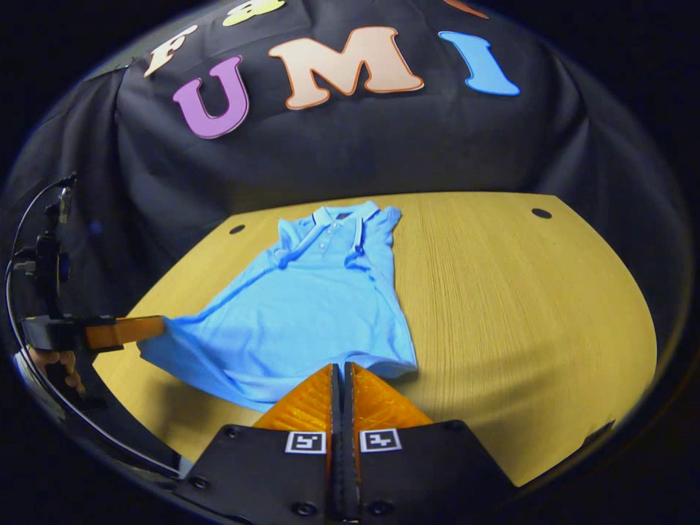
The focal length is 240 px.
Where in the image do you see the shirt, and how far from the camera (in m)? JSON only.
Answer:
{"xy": [302, 306], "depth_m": 0.339}

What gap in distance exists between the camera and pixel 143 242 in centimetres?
65.8

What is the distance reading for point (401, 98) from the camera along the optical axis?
438 mm

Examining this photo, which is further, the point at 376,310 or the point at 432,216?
the point at 432,216

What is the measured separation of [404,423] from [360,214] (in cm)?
50.4

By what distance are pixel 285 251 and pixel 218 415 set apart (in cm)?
34.7

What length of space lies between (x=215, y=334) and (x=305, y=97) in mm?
642

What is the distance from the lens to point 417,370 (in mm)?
221

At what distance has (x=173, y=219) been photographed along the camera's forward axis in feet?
2.187

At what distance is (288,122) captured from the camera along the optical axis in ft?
1.673

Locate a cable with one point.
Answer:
(9, 282)

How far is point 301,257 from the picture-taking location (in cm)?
44.8

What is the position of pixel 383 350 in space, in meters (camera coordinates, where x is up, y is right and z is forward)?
(-0.114, 0.040, 0.249)

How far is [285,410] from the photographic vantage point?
0.085m

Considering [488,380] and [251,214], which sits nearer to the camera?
[488,380]

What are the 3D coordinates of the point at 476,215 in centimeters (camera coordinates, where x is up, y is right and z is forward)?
(12.1, 28.5, 46.2)

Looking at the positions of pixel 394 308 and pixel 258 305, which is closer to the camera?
pixel 394 308

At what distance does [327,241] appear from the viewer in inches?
18.66

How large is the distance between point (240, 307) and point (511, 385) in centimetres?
40.9
